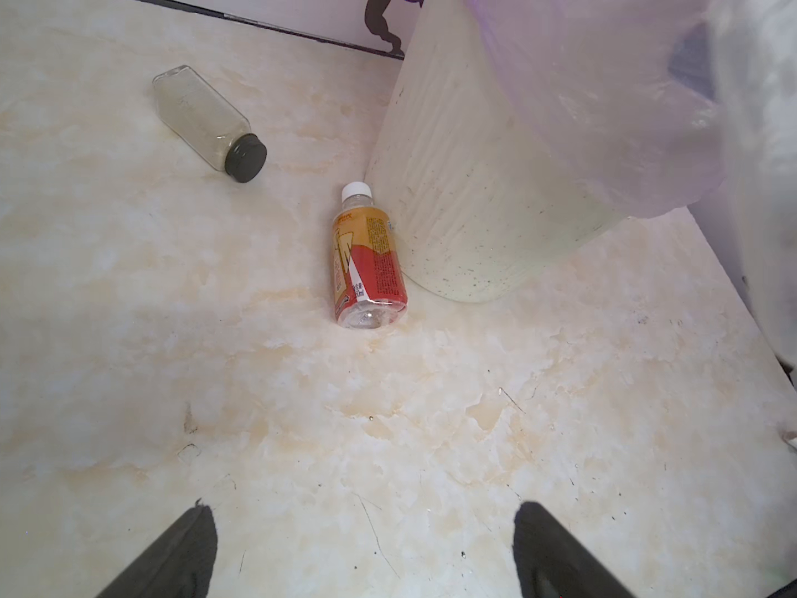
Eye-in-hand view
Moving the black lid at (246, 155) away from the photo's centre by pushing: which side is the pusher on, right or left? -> right
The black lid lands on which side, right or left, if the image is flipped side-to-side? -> right
